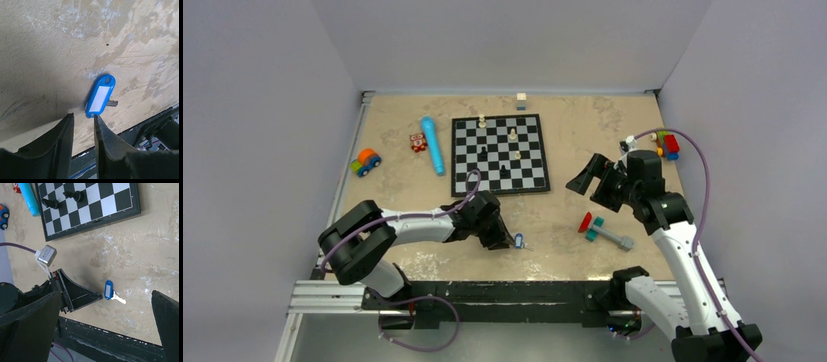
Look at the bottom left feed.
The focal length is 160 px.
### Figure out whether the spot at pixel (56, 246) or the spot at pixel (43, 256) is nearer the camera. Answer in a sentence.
The spot at pixel (43, 256) is the nearer one.

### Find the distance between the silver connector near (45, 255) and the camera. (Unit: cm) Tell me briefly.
Around 37cm.

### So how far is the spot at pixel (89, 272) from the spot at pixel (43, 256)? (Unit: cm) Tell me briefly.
Estimated: 13cm.

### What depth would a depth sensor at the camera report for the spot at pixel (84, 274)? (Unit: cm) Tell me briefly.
Roughly 45cm from the viewpoint.

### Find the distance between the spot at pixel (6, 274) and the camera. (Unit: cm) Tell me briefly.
83cm or so.

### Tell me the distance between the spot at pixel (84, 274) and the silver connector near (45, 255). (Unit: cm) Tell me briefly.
Roughly 12cm.

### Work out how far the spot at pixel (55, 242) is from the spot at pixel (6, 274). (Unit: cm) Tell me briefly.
About 44cm.

